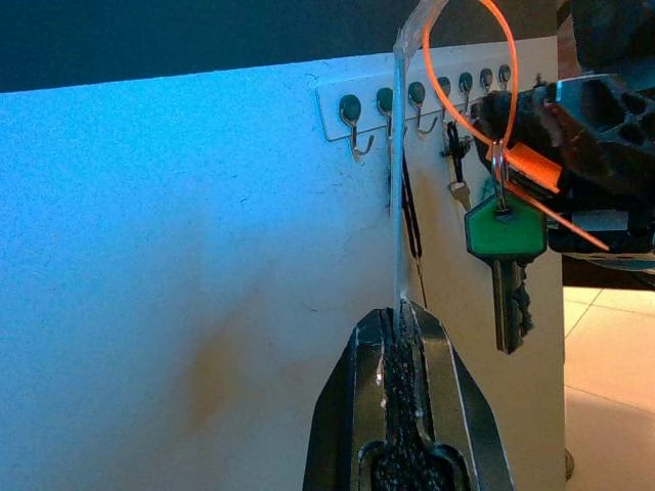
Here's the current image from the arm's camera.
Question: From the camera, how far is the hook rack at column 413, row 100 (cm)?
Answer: 36.2 cm.

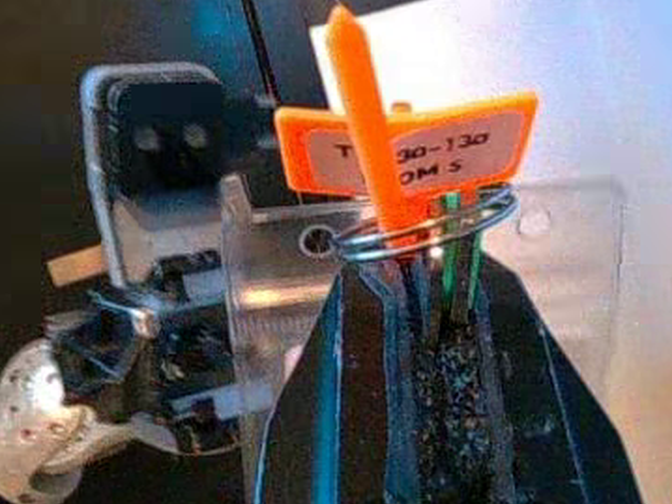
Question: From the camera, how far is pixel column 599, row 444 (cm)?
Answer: 7.4 cm.

